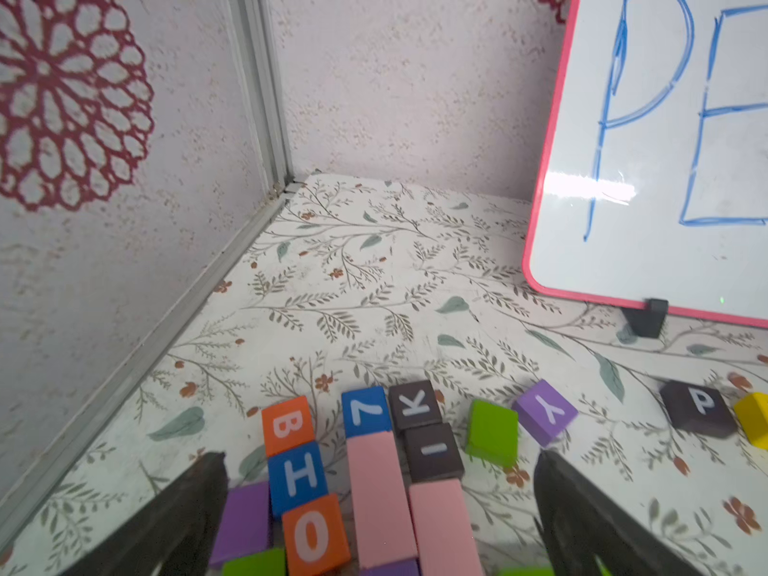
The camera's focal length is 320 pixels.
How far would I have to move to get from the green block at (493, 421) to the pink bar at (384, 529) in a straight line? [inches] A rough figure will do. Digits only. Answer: 3
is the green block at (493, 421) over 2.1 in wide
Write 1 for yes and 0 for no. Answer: 0
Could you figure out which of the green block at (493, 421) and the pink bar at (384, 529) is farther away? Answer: green block
